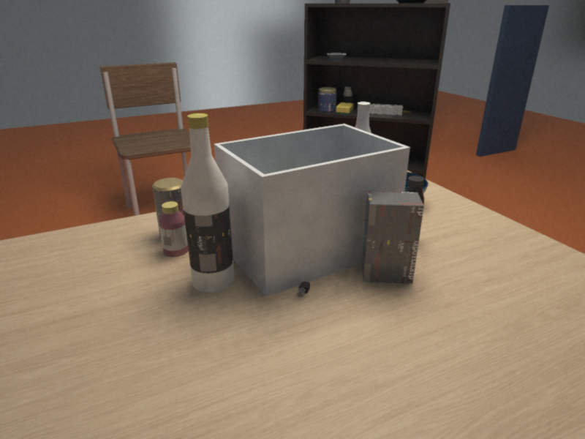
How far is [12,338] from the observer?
0.661 m

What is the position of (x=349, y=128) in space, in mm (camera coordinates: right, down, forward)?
(121, -193, 923)

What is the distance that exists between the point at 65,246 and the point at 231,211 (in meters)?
0.381

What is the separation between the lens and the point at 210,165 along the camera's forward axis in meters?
0.687

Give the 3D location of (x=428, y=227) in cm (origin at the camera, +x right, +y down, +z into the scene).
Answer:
(30.7, 1.9, 98.6)

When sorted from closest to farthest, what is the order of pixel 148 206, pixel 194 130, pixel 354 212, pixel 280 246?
pixel 194 130 < pixel 280 246 < pixel 354 212 < pixel 148 206

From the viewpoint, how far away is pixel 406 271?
0.777m

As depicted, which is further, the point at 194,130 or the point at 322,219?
the point at 322,219

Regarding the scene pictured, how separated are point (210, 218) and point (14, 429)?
37.0 centimetres

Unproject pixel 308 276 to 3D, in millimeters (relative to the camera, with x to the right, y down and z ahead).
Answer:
(28, 102, 788)

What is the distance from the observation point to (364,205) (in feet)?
2.599

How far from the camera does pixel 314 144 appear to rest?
3.016 ft

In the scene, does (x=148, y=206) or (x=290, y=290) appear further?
(x=148, y=206)

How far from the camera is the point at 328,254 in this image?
793mm

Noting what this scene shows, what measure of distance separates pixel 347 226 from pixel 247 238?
7.15 inches

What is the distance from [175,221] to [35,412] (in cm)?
39.5

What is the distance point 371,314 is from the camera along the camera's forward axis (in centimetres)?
71.0

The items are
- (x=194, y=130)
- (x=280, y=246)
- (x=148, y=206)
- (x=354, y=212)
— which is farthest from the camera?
(x=148, y=206)

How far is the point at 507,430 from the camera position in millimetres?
517

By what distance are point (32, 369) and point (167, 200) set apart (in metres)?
0.389

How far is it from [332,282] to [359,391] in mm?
249

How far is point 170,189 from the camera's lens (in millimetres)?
879
